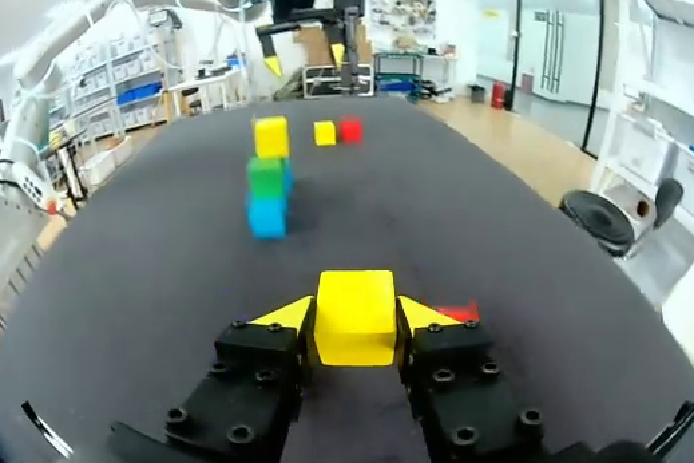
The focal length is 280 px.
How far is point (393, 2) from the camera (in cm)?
378.1
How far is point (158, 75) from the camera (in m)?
3.245
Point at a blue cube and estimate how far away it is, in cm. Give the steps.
Location: (266, 213)
Edges: (267, 198), (267, 237)
Size in pixels = 237 - 198 = 39 px
Physical size: about 3.6 cm
Distance = focal length * physical size / size in pixels = 280 * 3.6 / 39 = 25.8 cm
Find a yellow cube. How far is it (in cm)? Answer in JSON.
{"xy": [269, 130], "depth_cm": 25.3}
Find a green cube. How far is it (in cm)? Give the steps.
Location: (266, 183)
Edges: (266, 159), (266, 197)
Size in pixels = 197 - 159 = 38 px
Physical size: about 3.4 cm
Distance = focal length * physical size / size in pixels = 280 * 3.4 / 38 = 25.1 cm
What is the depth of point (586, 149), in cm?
272.9
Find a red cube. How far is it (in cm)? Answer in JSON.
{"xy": [349, 126], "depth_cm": 45.2}
